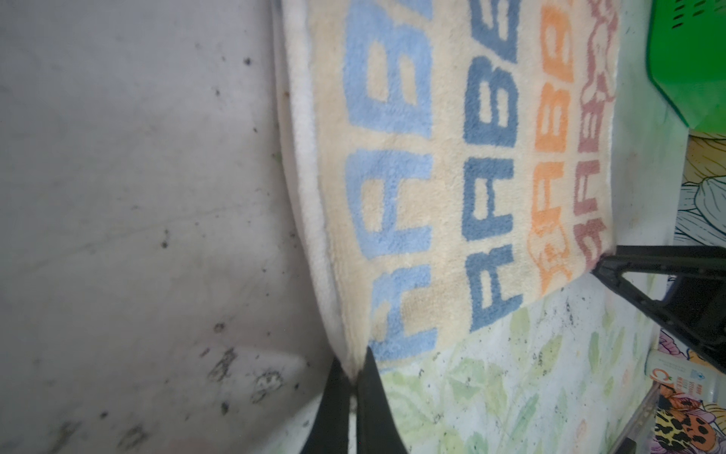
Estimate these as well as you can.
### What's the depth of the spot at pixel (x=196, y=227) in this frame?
around 0.069 m

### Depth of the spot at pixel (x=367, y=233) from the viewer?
around 0.089 m

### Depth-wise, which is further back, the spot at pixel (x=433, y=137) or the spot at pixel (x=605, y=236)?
the spot at pixel (x=605, y=236)

